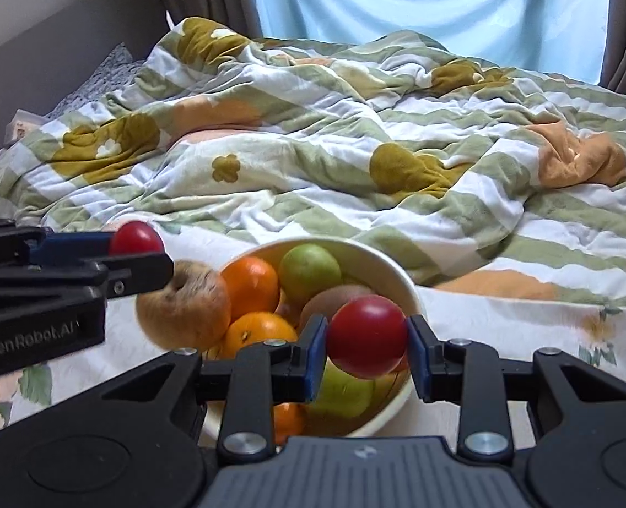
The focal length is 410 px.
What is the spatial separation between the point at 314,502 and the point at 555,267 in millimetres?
586

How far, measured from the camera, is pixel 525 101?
816mm

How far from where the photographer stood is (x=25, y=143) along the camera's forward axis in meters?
0.885

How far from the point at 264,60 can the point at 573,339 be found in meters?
0.969

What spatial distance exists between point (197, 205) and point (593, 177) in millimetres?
768

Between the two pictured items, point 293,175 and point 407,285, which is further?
point 293,175

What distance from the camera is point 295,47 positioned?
122.8 cm

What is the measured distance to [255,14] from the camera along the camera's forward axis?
4.403 ft

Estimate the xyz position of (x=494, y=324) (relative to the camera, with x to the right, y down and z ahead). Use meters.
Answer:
(0.148, 0.060, 0.313)

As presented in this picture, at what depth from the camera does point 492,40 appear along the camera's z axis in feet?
3.746

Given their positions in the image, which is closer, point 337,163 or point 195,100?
point 337,163

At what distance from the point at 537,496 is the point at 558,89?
111.6 centimetres

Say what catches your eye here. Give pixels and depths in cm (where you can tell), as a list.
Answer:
- brownish apple (185,307): 26.0 cm
- kiwi (328,304)
- green apple (311,268): 32.1 cm
- bed (413,153)

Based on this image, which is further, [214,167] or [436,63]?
[436,63]

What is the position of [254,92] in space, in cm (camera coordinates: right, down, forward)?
(-14.0, -36.7, 88.5)

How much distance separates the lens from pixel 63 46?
1.097 meters

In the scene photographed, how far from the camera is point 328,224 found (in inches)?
26.53

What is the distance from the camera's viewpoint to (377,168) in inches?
27.52
